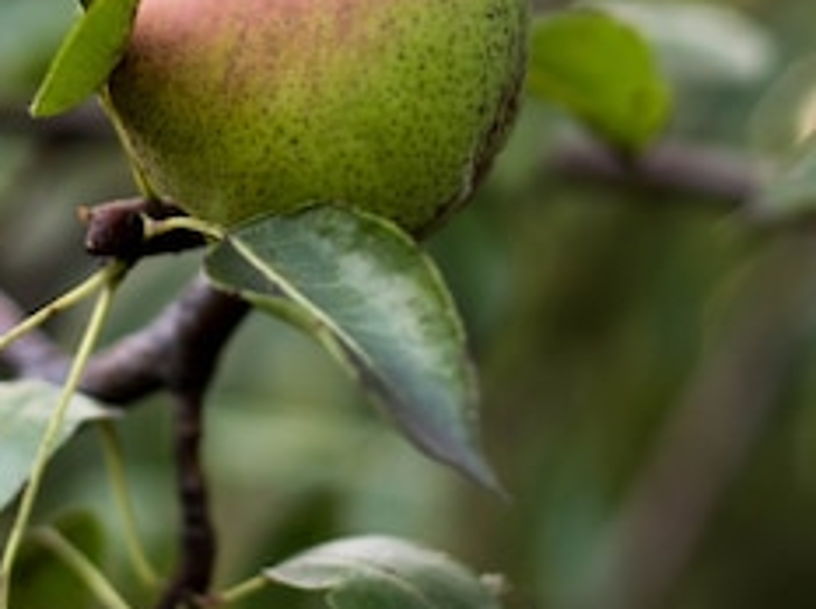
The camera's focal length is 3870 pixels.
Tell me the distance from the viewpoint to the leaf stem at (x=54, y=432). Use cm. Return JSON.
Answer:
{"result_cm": 53.0}
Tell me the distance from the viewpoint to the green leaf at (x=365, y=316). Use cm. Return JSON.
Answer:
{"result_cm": 48.6}
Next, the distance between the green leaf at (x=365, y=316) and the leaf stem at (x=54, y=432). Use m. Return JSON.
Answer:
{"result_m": 0.064}
